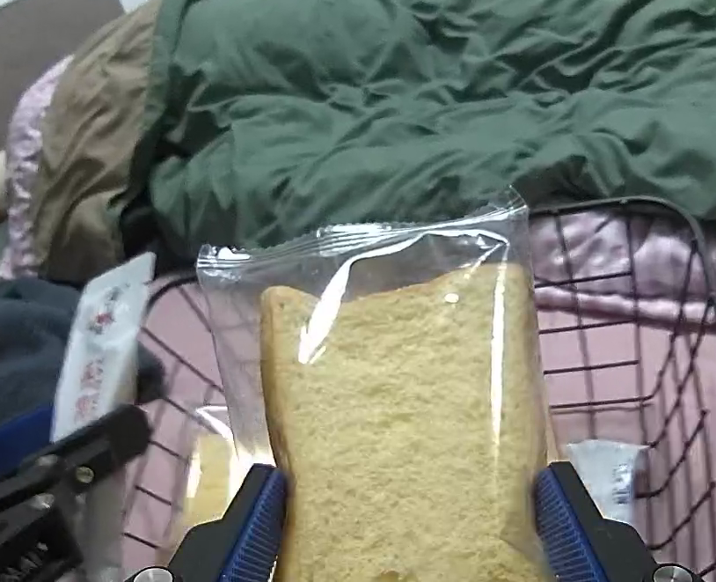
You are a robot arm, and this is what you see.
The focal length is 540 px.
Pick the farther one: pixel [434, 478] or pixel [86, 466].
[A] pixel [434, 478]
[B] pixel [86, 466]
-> B
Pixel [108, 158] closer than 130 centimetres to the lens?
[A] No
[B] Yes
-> B
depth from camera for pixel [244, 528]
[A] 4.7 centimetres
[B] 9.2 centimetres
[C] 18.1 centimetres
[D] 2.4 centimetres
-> B
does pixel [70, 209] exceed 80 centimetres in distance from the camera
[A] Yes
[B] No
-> B
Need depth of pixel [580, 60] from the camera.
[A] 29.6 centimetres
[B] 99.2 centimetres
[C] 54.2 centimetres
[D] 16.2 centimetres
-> C
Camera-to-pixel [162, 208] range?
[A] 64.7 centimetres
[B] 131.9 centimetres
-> A
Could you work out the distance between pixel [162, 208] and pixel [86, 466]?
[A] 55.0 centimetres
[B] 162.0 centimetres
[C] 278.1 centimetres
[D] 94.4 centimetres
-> A
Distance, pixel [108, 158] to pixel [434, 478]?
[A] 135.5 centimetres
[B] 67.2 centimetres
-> B
